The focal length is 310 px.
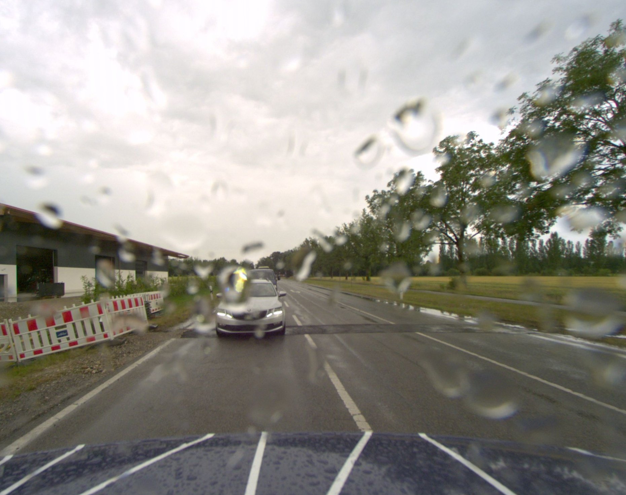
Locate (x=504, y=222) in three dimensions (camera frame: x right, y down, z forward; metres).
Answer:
(9.82, -1.17, 18.21)

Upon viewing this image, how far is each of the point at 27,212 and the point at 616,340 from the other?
108 feet

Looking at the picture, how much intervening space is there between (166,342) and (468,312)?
41.5ft

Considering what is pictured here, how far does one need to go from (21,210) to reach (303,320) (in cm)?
2456

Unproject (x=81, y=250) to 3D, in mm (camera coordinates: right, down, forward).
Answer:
(-30074, 245, 35645)

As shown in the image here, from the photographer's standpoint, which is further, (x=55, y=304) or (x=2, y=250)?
(x=2, y=250)

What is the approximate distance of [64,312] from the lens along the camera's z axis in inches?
641

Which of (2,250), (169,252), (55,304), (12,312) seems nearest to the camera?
(12,312)

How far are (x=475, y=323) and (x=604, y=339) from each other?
2.97 meters

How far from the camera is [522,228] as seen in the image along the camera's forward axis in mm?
18004

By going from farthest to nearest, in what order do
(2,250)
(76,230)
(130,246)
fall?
1. (130,246)
2. (76,230)
3. (2,250)

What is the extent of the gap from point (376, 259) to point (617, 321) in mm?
35216

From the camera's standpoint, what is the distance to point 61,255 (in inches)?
1252

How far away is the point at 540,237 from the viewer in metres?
20.5

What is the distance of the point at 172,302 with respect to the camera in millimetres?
20481

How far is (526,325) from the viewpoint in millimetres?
11423

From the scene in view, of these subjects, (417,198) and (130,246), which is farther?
(130,246)

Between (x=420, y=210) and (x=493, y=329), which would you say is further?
(x=420, y=210)

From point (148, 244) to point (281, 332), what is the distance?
46.6 m

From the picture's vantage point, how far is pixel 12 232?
81.9 ft

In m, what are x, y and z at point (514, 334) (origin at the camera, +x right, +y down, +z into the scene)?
(5.36, 2.42, 9.12)

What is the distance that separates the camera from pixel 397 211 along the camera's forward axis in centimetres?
2705

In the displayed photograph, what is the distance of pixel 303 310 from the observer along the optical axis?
14.2 m
